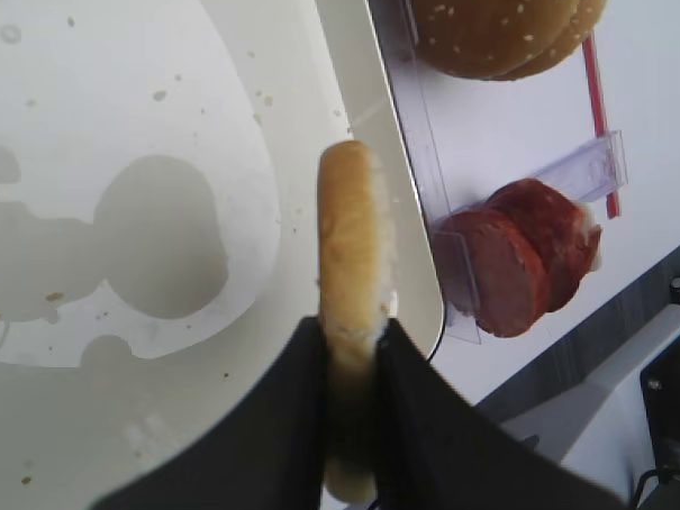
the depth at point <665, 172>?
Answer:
About 15.8 in.
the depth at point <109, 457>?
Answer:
About 8.2 in.
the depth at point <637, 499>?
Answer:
About 15.4 in.
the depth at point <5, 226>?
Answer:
About 7.1 in.
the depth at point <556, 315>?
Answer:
About 14.0 in.
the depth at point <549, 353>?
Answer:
About 14.4 in.
